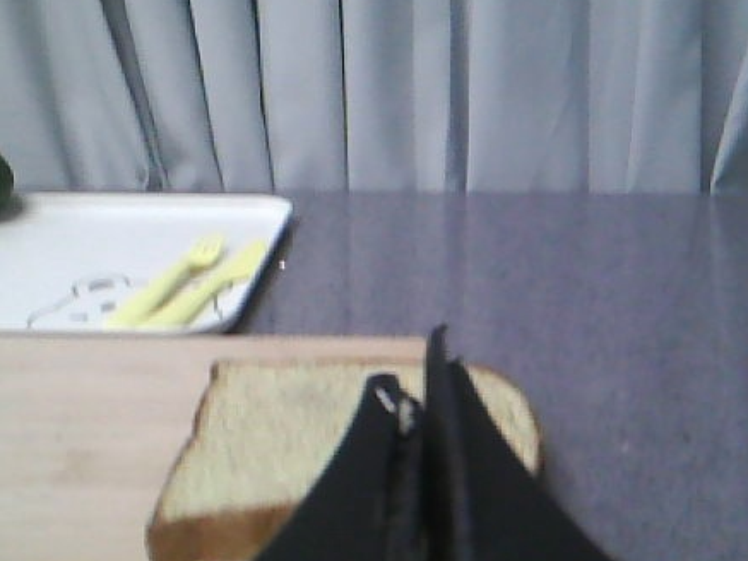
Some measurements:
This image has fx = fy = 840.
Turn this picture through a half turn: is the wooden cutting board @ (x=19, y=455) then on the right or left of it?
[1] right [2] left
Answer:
1
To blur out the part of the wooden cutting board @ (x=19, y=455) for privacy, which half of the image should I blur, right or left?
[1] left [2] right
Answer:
1
